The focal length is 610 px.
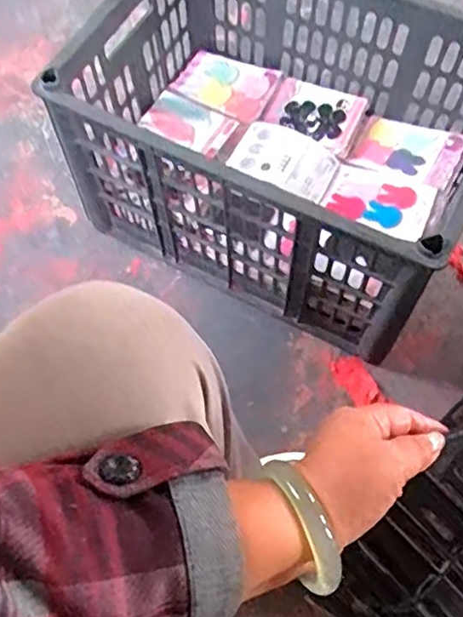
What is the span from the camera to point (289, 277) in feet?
2.46

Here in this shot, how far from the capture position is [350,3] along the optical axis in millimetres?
758

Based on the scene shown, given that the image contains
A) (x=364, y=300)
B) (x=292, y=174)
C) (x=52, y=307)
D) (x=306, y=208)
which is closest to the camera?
(x=52, y=307)

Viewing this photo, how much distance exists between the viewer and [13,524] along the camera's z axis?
25.7 cm

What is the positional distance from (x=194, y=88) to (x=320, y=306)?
0.37 meters

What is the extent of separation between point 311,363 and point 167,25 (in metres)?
0.49

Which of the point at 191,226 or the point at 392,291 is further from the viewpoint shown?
the point at 191,226

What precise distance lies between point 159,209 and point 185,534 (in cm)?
54.5

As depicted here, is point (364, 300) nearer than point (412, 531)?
No

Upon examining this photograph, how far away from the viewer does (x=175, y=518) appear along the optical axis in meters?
0.28

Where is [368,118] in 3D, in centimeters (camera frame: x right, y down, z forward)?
(19.4, -26.8, 86.8)

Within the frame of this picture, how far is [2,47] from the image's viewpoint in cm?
102.1

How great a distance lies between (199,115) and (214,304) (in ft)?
0.88

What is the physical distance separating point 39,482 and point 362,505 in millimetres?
164

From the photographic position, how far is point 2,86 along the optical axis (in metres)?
1.03

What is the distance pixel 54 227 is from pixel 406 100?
53.7 centimetres

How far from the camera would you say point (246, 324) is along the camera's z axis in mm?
849

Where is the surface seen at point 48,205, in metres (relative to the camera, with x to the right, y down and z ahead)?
(-0.278, -0.155, 0.929)

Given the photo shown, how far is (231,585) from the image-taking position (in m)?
0.29

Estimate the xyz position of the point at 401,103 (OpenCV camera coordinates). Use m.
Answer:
(0.232, -0.279, 0.836)

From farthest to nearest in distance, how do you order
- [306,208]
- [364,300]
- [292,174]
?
[292,174] > [364,300] > [306,208]

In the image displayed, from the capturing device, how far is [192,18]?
2.814 ft

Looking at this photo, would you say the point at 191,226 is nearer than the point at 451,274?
Yes
